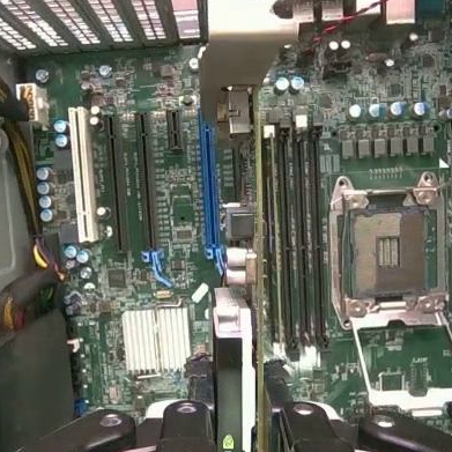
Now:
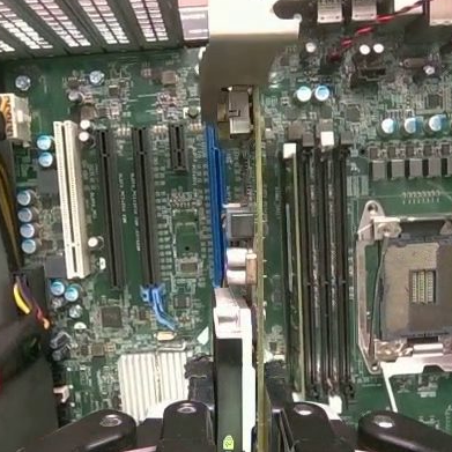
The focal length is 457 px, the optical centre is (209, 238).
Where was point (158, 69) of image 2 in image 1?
[158, 64]
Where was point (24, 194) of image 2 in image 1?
[43, 170]
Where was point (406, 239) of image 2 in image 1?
[373, 210]
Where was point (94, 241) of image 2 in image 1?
[102, 210]
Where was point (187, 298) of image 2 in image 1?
[183, 262]
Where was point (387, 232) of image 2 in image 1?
[356, 203]
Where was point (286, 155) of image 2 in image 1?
[266, 135]
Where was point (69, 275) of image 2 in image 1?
[81, 239]
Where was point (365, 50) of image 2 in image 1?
[334, 46]
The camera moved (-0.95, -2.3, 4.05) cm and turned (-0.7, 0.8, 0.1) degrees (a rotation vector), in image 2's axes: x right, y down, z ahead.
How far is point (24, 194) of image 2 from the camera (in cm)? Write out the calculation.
In image 1: (43, 170)
Lens distortion: small
With the camera's turn undone = (43, 170) rotated by (0.7, -0.8, -0.1) degrees = (35, 164)
Disparity in y = 164 - 194 = -30 px
Pixels from centre = 164 - 238 = -74 px
Depth = (focal length * move down - pixels from centre * move ahead) / disparity = (457 * (-2.3) - (-74) * 4.05) / (-30) = (-1051.1 - (-299.7)) / (-30) = -751.4 / (-30) = 25.0 cm
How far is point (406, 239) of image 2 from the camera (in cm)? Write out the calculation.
In image 1: (373, 210)
Lens distortion: small
With the camera's turn undone = (373, 210) rotated by (0.7, -0.8, -0.1) degrees = (366, 204)
Disparity in x = 366 - 406 = -40 px
Pixels from centre = 366 - 209 = 157 px
Depth = (focal length * move right - pixels from centre * move ahead) / disparity = (457 * (-0.95) - 157 * 4.05) / (-40) = (-434.15 - 635.85) / (-40) = -1070 / (-40) = 26.8 cm
